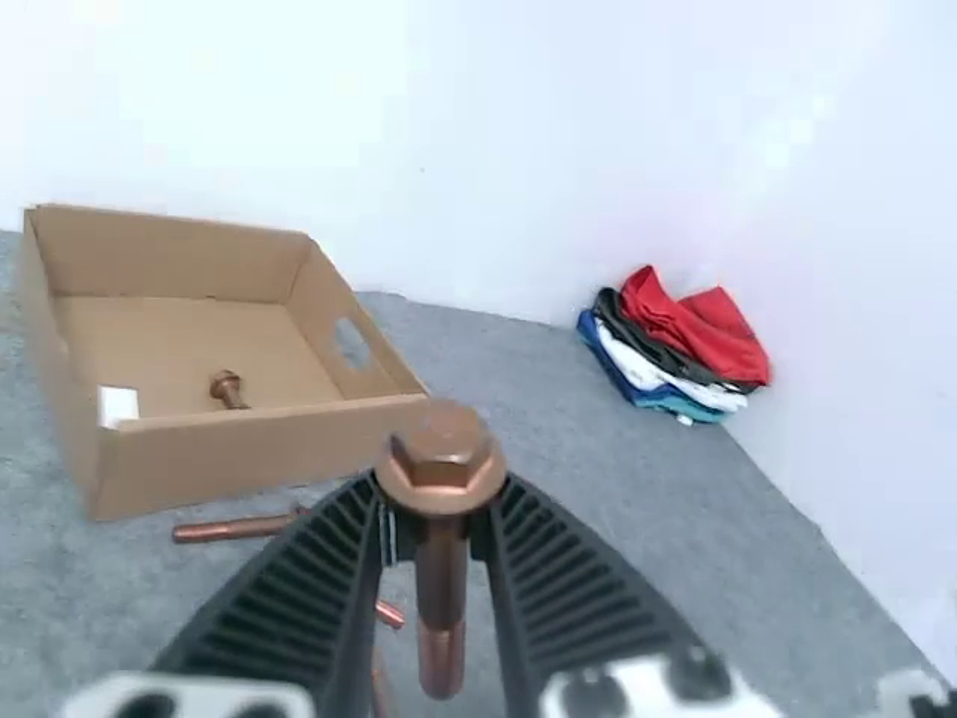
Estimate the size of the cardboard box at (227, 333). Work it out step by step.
Real size ≈ 20.0 cm
Edges: (38, 369), (361, 309)
Size in the image = √((361 - 38)² + (369 - 309)²) = 329 px
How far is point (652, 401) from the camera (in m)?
0.731
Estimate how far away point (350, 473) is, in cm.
43.8
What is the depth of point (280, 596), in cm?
9.2
